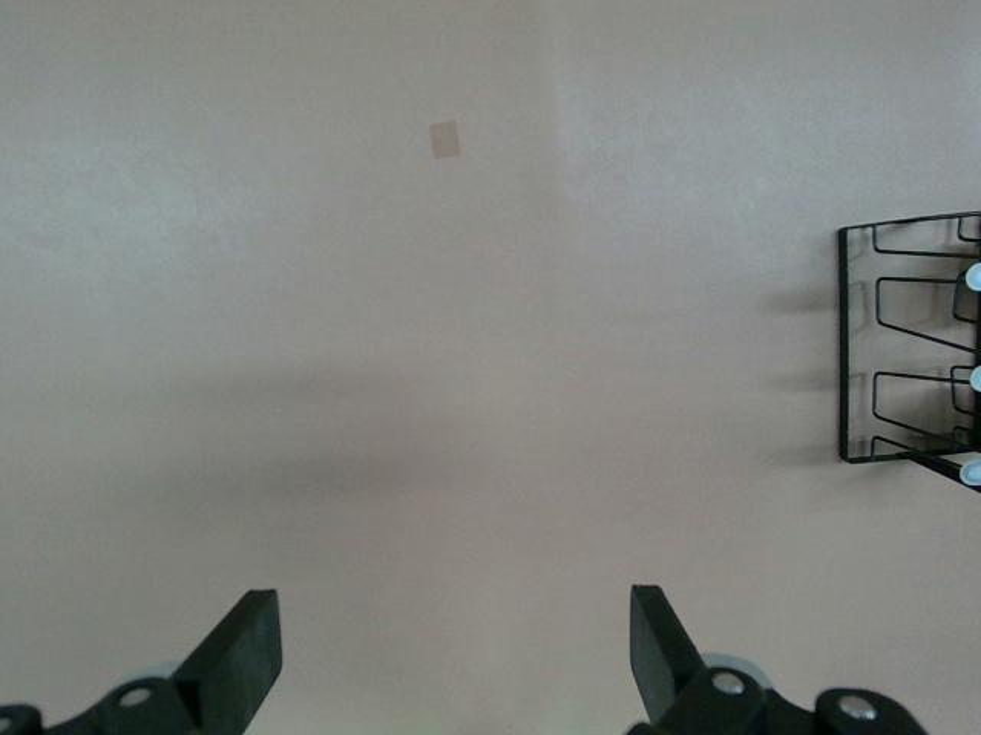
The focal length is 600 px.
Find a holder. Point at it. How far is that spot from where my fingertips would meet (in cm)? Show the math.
Where the fingertips would meet: at (458, 598), depth ≈ 16.4 cm
Holder: at (912, 345), depth ≈ 55.7 cm
Ahead = object depth − fingertip depth = 55.7 − 16.4 = 39.3 cm
Right of the fingertips ≈ 40.6 cm
Down from the fingertips ≈ -9.0 cm
Straight-line distance = √(ahead² + right² + down²) = √(39.3² + 40.6² + (-9.0)²) = 57.2 cm
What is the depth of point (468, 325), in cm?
56.4
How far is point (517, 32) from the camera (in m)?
0.515
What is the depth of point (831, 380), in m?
0.566
